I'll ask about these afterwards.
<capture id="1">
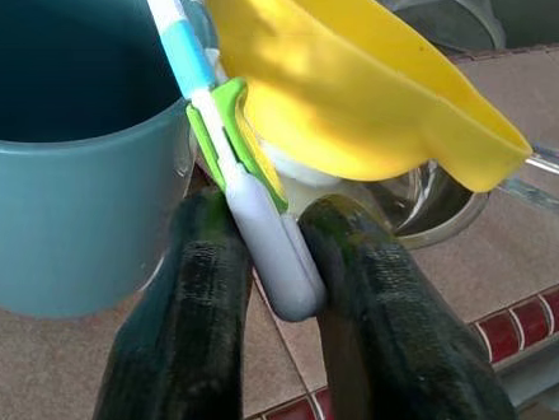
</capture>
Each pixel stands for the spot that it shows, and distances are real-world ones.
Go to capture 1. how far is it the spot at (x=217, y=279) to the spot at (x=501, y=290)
7.5 inches.

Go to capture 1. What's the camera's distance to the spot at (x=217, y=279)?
2.7 inches.

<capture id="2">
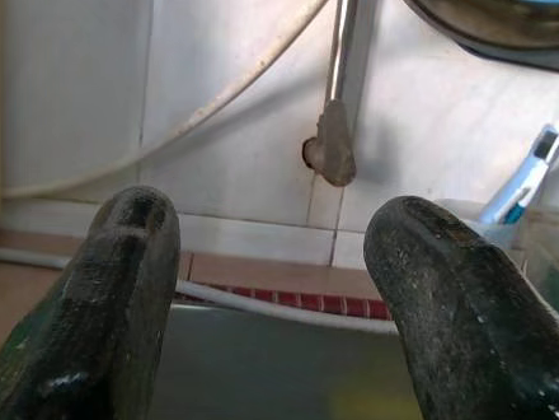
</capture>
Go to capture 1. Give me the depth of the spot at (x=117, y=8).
5.6 inches.

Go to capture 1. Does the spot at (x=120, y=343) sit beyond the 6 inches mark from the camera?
No.

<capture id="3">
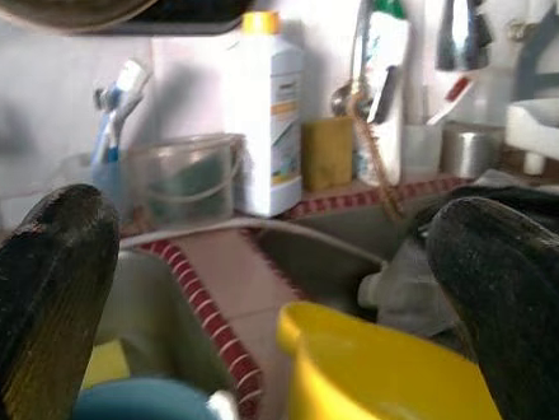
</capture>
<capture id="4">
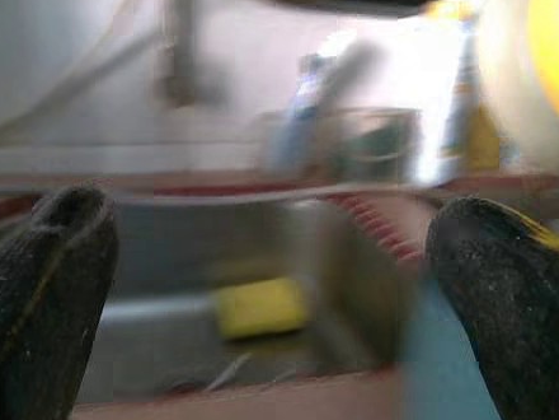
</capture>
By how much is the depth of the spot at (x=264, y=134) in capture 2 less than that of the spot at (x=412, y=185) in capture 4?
7.3 inches.

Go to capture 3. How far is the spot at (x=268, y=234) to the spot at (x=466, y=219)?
19.2 inches.

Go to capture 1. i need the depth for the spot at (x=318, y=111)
6.6 inches.

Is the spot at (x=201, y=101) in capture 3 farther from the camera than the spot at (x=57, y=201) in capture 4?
Yes.

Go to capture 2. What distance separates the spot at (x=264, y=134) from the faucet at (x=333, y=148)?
3.2 inches.

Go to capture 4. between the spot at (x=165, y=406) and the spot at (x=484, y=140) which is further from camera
The spot at (x=484, y=140).

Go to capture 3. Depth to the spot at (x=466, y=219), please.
3.8 inches.

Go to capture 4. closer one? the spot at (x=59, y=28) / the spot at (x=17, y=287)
The spot at (x=17, y=287).

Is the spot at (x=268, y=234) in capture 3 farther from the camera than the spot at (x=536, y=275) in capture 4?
Yes.

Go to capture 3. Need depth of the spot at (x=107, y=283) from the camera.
3.7 inches.

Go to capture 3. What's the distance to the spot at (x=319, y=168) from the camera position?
26.1 inches.

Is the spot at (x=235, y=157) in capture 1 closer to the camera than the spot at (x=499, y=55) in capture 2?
Yes.

